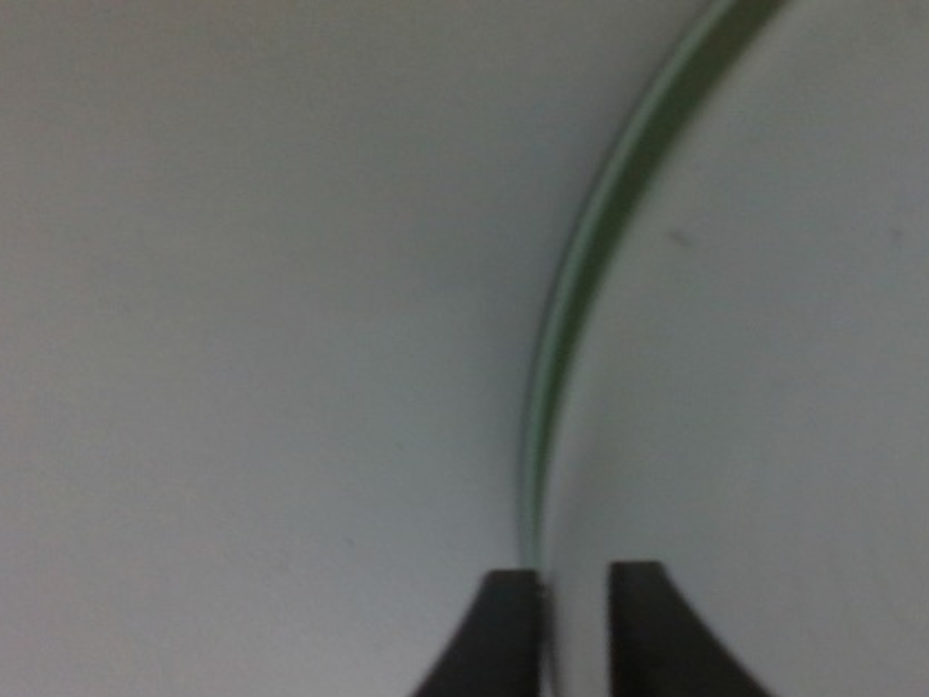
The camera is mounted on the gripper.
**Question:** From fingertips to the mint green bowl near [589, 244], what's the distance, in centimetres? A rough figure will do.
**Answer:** Something like 6 cm.

